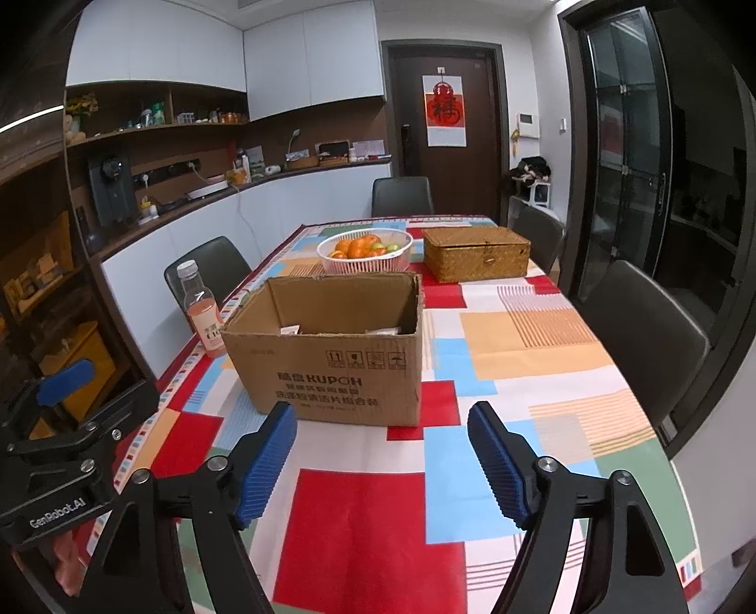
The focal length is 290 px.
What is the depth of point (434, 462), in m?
0.32
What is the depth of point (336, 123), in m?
1.89
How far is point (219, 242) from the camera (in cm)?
100.2
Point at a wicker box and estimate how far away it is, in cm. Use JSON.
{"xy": [471, 252], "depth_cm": 64.3}
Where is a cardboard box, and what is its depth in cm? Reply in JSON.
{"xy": [339, 374], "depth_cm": 31.3}
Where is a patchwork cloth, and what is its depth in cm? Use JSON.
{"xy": [376, 519], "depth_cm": 26.2}
